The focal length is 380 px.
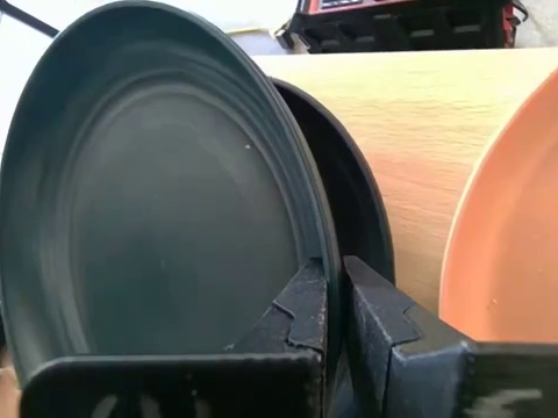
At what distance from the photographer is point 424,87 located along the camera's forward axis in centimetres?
15.9

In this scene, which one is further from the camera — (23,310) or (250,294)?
(23,310)

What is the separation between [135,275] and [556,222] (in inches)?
6.53

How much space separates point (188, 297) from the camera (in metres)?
0.16

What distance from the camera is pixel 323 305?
0.07 meters

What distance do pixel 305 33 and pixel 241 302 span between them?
1.03 metres

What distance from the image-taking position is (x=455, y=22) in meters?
0.85

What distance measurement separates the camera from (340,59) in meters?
0.18

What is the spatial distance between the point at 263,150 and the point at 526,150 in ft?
0.27

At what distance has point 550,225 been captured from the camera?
111 millimetres

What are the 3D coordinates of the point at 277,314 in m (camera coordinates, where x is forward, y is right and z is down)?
(0.070, 0.000, 0.020)

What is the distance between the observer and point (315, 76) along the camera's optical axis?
0.19m

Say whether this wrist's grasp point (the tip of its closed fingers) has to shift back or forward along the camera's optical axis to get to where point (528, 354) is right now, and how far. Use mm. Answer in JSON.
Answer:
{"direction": "back", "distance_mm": 75}

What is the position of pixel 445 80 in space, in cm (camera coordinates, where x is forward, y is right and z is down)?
(15.4, 7.0, -5.4)

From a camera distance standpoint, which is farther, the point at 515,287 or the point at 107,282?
the point at 107,282

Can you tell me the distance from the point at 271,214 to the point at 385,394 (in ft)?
0.25

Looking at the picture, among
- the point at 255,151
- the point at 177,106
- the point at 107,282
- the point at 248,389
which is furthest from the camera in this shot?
the point at 107,282

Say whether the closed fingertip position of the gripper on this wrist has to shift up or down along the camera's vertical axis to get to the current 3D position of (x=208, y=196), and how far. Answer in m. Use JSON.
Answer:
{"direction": "up", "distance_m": 0.023}

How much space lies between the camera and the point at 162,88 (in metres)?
0.16

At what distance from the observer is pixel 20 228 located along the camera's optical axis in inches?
7.92

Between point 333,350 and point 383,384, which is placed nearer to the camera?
point 383,384

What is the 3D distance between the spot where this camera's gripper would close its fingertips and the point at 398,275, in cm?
5.6

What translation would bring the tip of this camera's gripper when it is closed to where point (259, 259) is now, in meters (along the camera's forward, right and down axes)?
(0.029, -0.023, 0.000)

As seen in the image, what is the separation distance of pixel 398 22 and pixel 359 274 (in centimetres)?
97.3

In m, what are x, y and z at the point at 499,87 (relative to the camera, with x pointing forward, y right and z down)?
(0.143, 0.086, -0.048)

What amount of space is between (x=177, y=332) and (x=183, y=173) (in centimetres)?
6.7

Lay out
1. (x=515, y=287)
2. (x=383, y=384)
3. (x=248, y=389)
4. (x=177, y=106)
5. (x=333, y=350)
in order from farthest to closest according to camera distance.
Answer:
(x=177, y=106), (x=515, y=287), (x=333, y=350), (x=383, y=384), (x=248, y=389)
